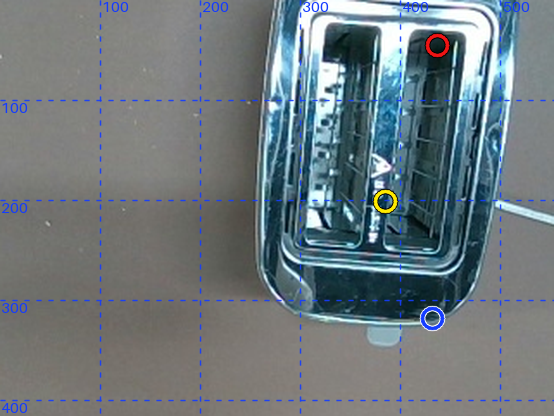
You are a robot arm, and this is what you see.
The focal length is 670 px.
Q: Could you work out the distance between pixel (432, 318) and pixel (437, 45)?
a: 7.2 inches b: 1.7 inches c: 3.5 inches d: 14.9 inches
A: a: 7.2 inches
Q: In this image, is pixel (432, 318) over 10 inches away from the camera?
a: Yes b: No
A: a: Yes
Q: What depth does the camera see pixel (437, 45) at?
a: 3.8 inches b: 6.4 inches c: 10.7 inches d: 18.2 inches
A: d: 18.2 inches
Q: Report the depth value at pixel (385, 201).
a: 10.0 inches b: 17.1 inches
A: b: 17.1 inches
